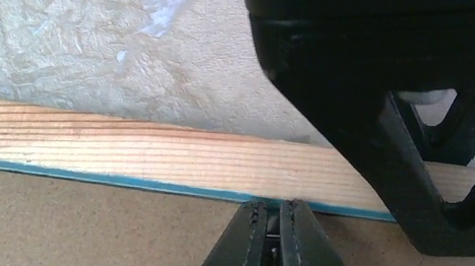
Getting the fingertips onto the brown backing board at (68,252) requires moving 5.3cm left, 1.1cm down and 0.0cm forward.
